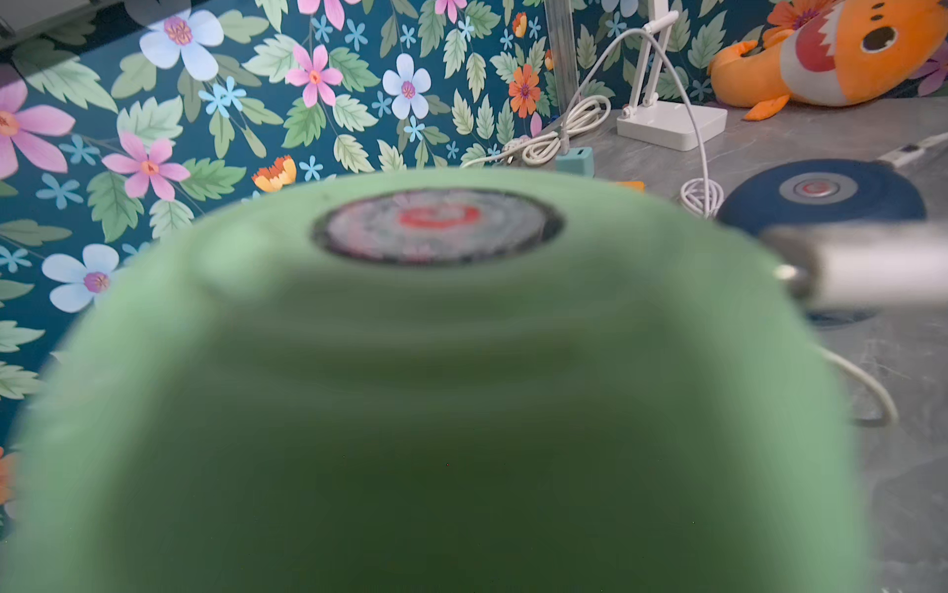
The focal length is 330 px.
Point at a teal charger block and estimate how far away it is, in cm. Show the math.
Pixel: (574, 163)
Edges: (555, 162), (593, 162)
Size in pixels = 593 - 555 = 38 px
Real size ≈ 4.5 cm
Depth = focal length × real size / size in pixels = 330 × 4.5 / 38 = 39.1 cm
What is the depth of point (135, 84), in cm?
36.9
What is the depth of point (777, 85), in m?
0.432
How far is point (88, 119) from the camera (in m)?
0.358
